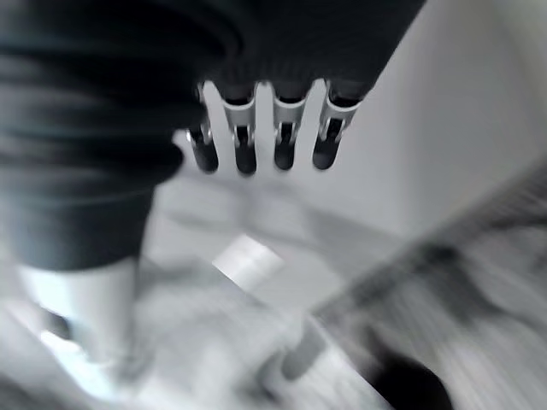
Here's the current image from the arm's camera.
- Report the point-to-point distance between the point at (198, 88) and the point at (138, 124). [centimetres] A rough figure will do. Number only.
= 2
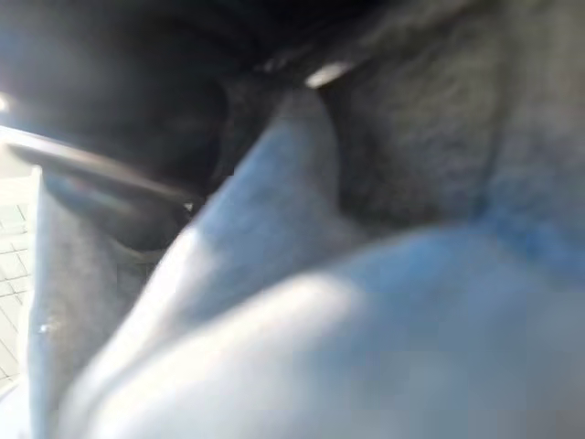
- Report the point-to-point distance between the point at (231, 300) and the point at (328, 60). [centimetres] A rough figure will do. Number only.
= 7
